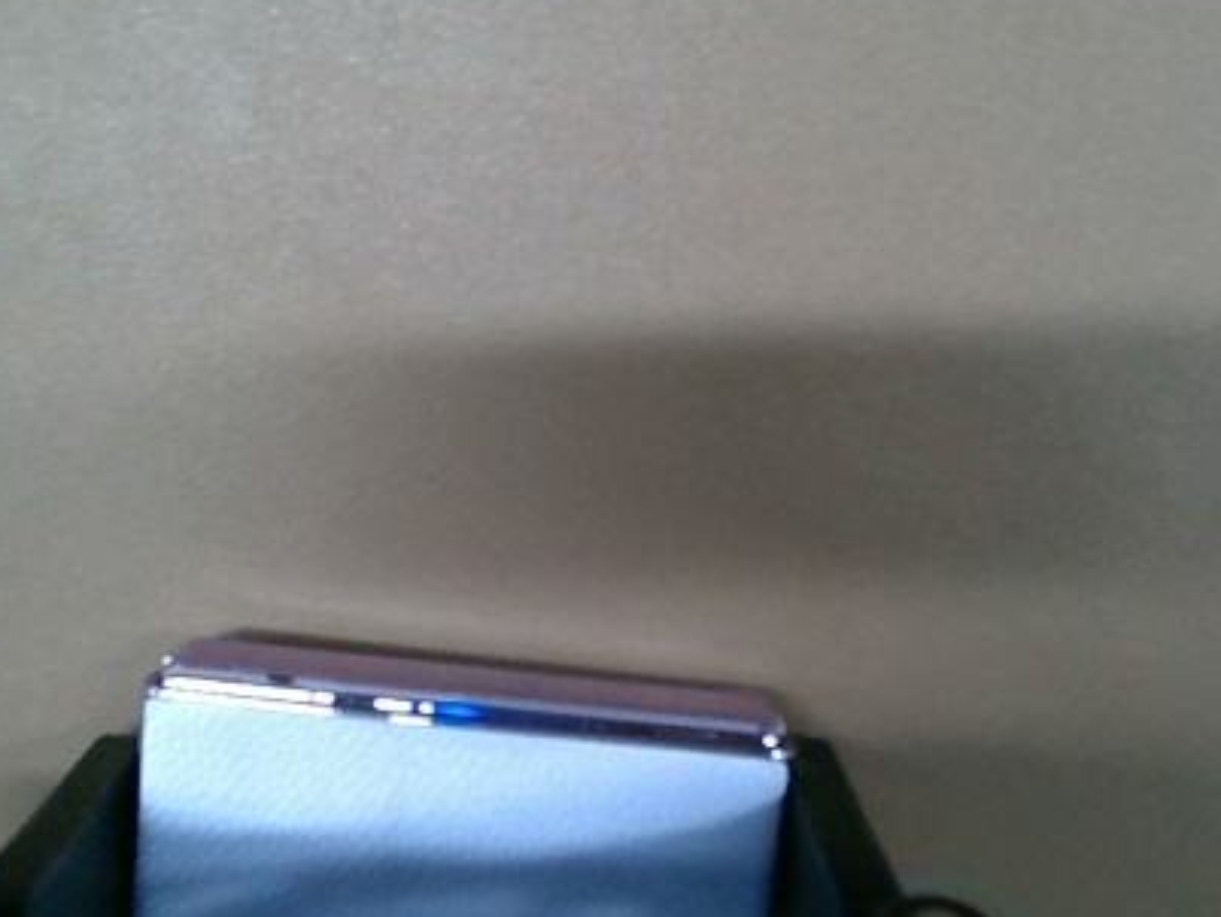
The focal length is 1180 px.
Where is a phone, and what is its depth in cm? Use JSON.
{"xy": [426, 866], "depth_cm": 13.3}
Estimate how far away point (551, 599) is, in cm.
14.8
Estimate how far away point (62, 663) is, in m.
0.15
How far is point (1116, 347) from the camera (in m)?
0.14
